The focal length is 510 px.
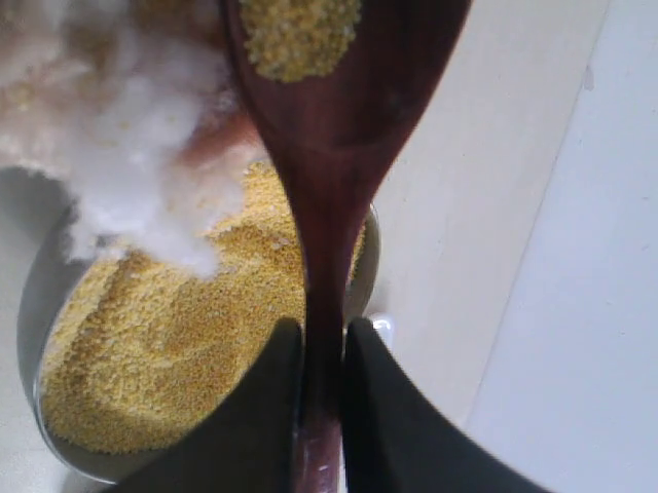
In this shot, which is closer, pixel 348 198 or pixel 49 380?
pixel 348 198

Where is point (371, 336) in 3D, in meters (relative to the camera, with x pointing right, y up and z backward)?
(0.009, -0.023, -0.105)

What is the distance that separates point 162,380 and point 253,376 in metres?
0.14

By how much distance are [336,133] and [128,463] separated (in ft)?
0.58

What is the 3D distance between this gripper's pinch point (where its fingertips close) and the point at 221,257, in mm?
99

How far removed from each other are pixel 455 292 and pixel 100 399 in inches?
15.35

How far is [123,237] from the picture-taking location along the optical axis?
16.1cm

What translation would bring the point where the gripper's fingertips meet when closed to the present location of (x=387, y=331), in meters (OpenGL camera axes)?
(0.052, -0.061, -0.319)

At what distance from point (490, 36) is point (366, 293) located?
0.21 meters

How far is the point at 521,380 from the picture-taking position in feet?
2.25

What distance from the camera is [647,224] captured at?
47.4 cm

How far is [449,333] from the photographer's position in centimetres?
55.3

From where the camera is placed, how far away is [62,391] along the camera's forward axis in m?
0.18

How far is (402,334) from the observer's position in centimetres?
47.4

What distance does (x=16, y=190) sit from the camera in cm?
19.1

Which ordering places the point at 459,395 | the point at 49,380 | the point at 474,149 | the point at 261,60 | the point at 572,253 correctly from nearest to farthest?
the point at 261,60 < the point at 49,380 < the point at 474,149 < the point at 572,253 < the point at 459,395

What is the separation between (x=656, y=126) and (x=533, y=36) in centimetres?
14.7

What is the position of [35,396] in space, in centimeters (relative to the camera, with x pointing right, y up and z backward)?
(-9.2, -5.4, -16.1)

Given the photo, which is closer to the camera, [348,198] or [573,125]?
[348,198]

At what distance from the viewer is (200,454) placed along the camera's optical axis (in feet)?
0.22

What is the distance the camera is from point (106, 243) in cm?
15.5

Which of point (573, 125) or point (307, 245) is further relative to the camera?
point (573, 125)

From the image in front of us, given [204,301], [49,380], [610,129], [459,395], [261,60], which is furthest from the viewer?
[459,395]

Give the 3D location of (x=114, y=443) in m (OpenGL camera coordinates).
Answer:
(-0.085, -0.088, -0.205)

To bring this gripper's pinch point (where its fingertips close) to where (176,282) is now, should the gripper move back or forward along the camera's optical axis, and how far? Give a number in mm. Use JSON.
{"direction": "forward", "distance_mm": 78}

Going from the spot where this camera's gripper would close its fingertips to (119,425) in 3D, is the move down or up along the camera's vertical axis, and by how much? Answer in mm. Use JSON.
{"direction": "down", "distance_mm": 48}
